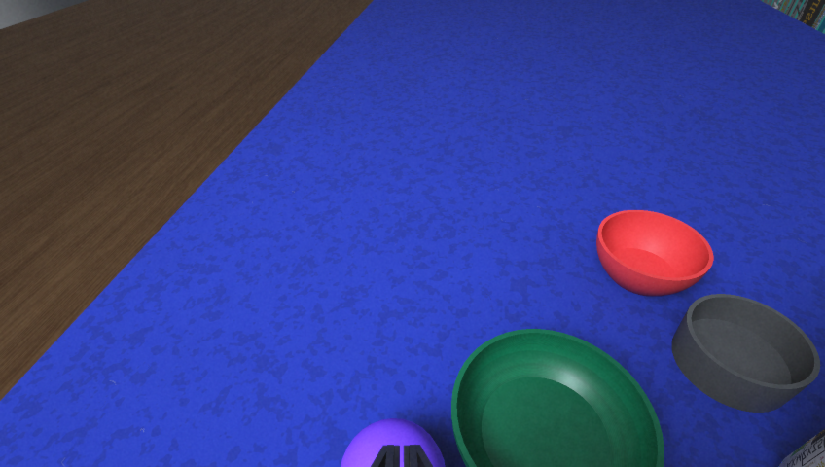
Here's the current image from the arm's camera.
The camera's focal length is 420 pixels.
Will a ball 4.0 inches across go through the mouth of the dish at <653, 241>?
no
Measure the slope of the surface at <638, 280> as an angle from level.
~79°
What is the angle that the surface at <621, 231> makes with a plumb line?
~23°
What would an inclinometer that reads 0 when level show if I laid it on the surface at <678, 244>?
~68°
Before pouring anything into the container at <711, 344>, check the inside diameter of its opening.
~2.0 inches
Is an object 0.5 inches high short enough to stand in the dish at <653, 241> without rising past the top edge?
yes
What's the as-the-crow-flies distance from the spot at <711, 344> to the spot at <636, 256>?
~2.8 inches
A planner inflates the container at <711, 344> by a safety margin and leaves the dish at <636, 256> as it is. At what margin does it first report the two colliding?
~0.4 inches
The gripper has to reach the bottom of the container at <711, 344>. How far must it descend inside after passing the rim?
~0.7 inches
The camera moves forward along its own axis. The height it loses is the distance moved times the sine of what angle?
~41°
